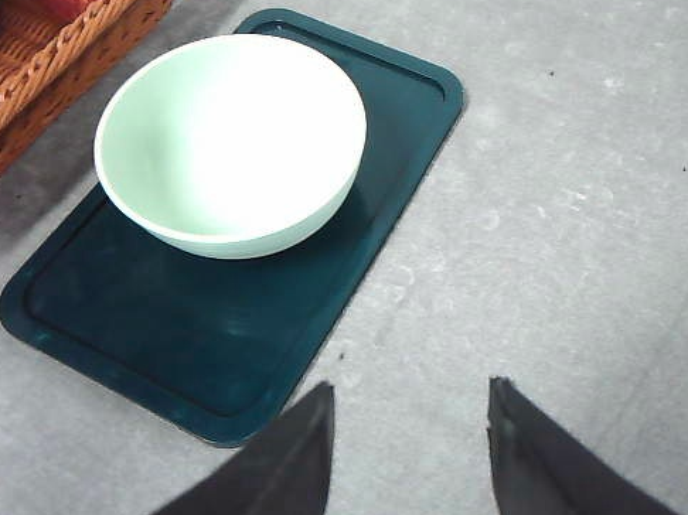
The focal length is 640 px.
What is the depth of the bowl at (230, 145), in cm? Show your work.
Real size ~ 13.4 cm
Edge pixels: (121, 86), (345, 198)
Size in pixels = sqrt((345 - 121)**2 + (198 - 86)**2) = 250 px
Depth = focal length * real size / size in pixels = 640 * 13.4 / 250 = 34.3 cm
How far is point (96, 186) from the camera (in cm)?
37.5
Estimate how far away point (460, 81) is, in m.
0.427
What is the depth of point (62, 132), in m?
0.398
